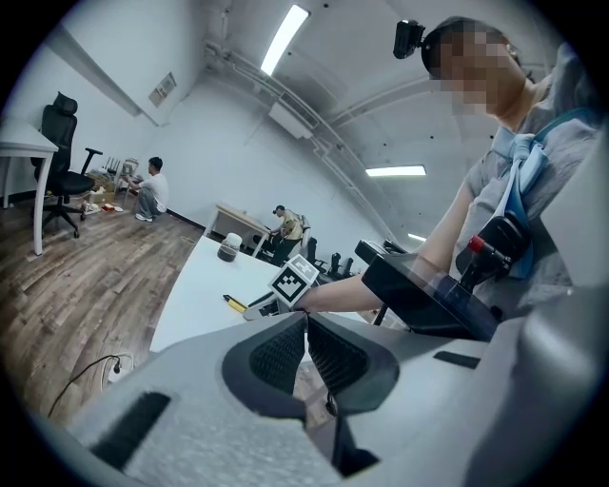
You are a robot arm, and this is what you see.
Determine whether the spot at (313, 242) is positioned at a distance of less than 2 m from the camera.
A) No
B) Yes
A)
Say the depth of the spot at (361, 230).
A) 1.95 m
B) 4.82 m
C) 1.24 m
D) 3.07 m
B)
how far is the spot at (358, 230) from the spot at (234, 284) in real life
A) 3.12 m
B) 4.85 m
B)
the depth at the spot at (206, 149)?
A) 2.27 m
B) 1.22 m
A)
